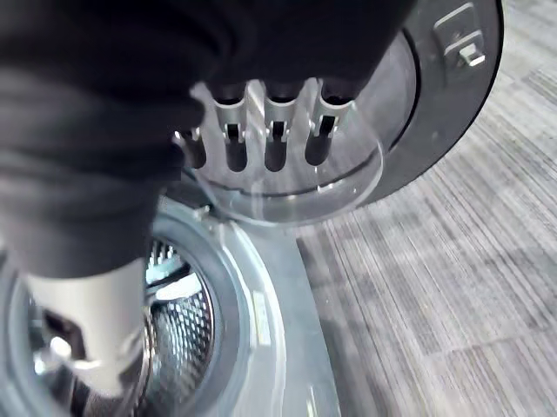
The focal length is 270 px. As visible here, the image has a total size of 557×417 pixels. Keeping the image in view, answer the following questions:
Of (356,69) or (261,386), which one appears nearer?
(356,69)

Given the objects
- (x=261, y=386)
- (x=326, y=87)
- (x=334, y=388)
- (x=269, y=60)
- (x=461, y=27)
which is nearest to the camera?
(x=269, y=60)

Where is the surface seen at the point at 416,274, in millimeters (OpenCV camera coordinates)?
(278, 99, 526)

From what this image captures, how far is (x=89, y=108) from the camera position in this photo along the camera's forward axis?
41mm

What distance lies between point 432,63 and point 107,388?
299mm

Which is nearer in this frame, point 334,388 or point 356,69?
point 356,69

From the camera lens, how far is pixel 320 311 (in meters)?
0.619

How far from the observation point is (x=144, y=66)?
4.3 centimetres

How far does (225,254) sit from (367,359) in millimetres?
352

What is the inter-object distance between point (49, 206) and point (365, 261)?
1.990 feet

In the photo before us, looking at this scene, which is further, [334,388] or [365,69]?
[334,388]

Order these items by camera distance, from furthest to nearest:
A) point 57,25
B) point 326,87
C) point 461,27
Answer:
point 461,27 > point 326,87 > point 57,25

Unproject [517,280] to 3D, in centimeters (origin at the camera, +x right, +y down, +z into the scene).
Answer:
(39.3, 9.1, 43.7)

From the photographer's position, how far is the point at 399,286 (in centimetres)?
53.7

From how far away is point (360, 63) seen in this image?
0.065 m

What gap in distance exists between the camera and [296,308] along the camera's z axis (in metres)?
0.473

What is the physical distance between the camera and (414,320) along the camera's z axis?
503 millimetres

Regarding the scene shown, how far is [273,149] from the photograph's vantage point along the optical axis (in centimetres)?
17.2

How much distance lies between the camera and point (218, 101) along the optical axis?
136 millimetres

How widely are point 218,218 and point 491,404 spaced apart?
0.504 m

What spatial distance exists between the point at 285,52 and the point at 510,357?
1.832 ft

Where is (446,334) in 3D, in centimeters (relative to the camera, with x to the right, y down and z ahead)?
(29.8, 19.1, 46.8)
